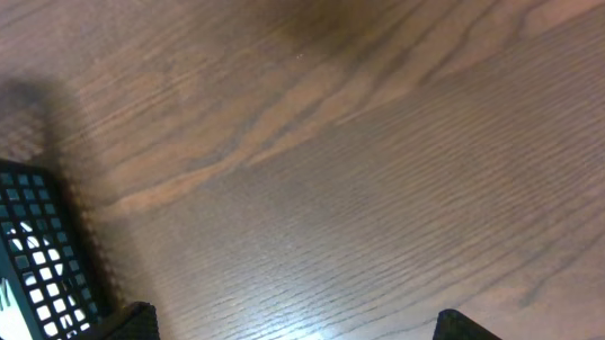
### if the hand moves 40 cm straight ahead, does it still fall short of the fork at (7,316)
No.

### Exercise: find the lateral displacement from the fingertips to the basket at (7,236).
I'd say 18.6 cm to the left.

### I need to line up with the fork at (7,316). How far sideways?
Approximately 23.9 cm to the left.

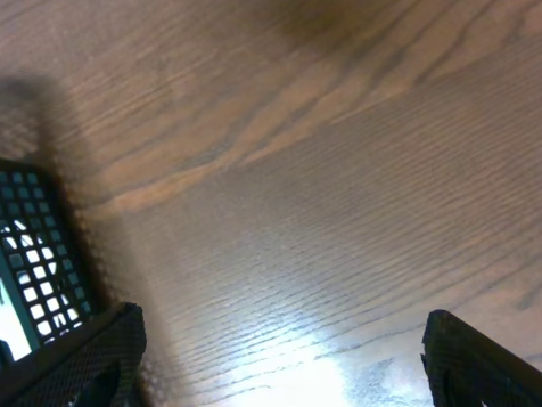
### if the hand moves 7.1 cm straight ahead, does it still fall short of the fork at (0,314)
Yes.

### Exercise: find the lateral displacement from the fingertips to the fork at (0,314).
I'd say 23.5 cm to the left.

